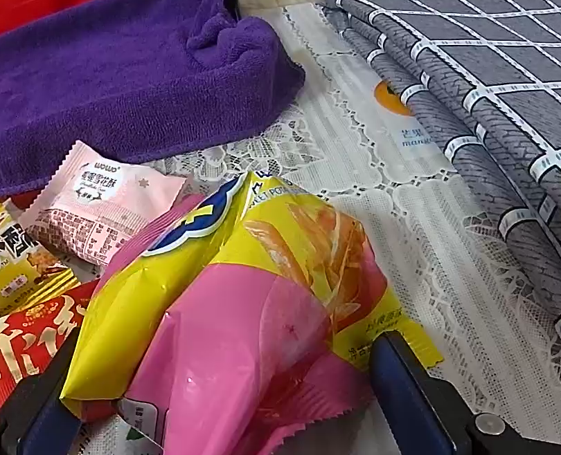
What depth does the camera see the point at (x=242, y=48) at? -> Roughly 18.6 cm
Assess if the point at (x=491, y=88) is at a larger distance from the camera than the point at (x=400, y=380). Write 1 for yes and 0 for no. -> 1
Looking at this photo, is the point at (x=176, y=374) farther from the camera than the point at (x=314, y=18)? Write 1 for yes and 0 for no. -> 0
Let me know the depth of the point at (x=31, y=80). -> Roughly 28.7 cm
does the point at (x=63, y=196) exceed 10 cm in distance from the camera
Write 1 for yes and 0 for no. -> 1
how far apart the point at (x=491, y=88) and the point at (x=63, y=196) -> Roughly 18.8 cm
